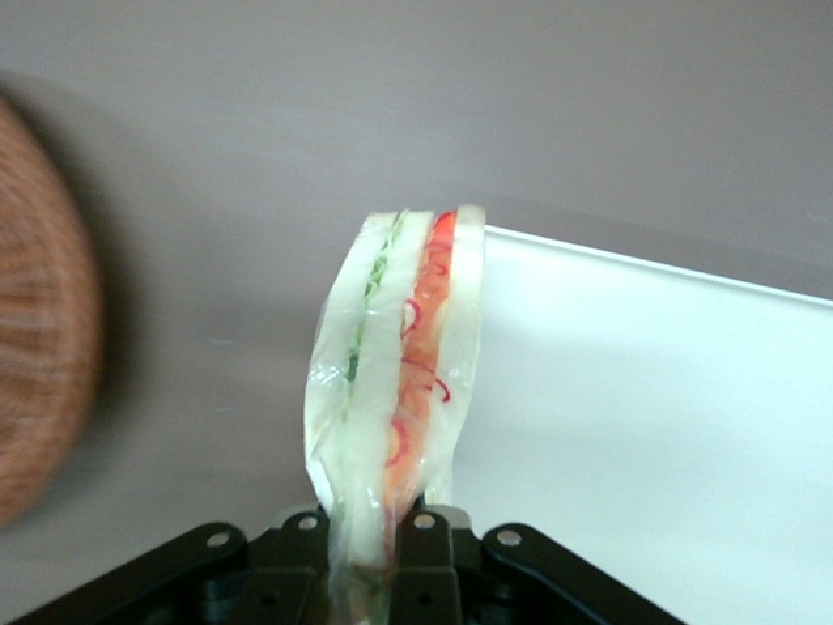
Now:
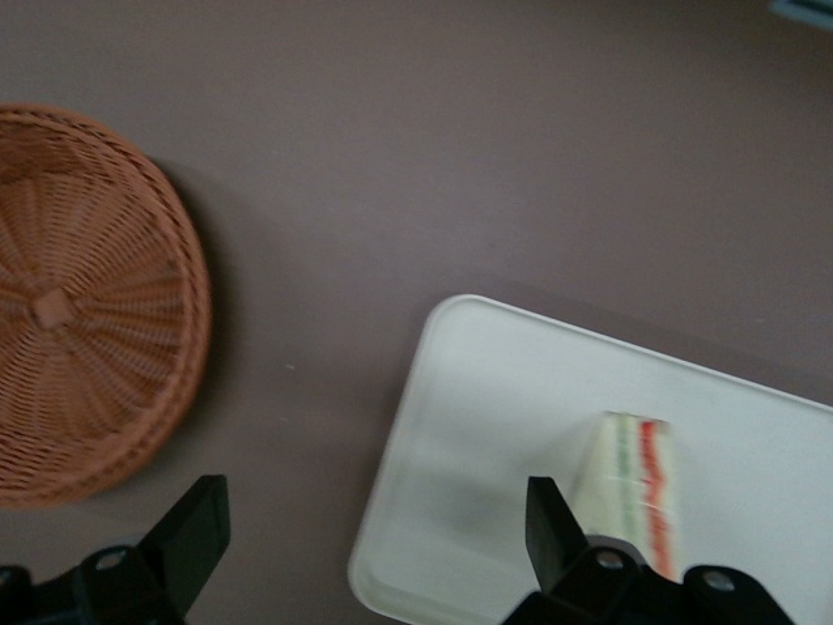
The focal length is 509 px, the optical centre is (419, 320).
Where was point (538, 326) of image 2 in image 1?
[545, 253]
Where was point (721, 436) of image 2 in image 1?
[777, 365]
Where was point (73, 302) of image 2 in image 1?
out of view
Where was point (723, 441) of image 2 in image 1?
[780, 371]
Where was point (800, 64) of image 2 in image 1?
out of view
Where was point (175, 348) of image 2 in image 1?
[66, 335]
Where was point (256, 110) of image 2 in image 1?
out of view
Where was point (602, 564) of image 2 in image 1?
on the gripper
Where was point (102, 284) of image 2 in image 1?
out of view
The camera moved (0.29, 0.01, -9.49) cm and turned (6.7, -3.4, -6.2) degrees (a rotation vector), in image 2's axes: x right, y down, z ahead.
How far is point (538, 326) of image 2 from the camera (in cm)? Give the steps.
In image 1: (545, 253)
Lens distortion: small
Without the rotation = (545, 253) rotated by (-6.7, 3.4, 6.2) degrees = (580, 328)
Disparity in x = 580 - 538 = 42 px
Pixels from centre = 580 - 419 = 161 px
Depth = (focal length · move right - pixels from centre · move ahead) / disparity = (509 · 0.29 - 161 · (-9.49)) / 42 = (147.61 - (-1527.89)) / 42 = 1675.5 / 42 = 39.9 cm
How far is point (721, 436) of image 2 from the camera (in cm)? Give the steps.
In image 1: (777, 365)
Lens distortion: small
Without the rotation = (777, 365) rotated by (-6.7, 3.4, 6.2) degrees = (822, 472)
Disparity in x = 822 - 721 = 101 px
Pixels from centre = 822 - 419 = 403 px
Depth = (focal length · move right - pixels from centre · move ahead) / disparity = (509 · 0.29 - 403 · (-9.49)) / 101 = (147.61 - (-3824.47)) / 101 = 3972.08 / 101 = 39.3 cm
